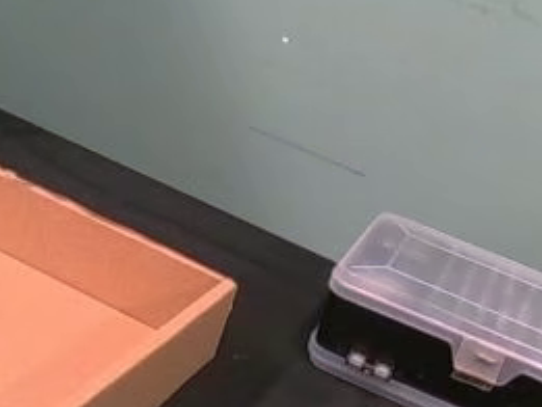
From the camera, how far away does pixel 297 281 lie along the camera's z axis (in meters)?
0.445

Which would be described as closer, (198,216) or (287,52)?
(198,216)

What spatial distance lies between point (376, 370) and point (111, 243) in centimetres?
13.1

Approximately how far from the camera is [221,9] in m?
0.764

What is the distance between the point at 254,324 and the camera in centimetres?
39.8

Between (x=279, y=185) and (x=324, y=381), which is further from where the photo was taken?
(x=279, y=185)

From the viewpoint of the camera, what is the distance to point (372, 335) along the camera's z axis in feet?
1.184

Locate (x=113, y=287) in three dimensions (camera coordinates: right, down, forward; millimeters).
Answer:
(-70, 38, 376)

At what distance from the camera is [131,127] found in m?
0.848

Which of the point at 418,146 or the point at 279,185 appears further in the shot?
the point at 279,185

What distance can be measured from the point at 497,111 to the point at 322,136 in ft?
0.535

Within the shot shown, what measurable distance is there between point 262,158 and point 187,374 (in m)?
0.463

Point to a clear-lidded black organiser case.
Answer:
[491, 347]

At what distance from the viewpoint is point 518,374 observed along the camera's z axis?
0.344 m

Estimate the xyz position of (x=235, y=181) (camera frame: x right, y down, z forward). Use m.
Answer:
(-0.033, -0.020, 0.812)

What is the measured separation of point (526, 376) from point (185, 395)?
0.479ft

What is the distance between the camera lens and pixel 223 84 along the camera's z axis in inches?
30.94

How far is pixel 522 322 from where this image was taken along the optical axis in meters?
0.367
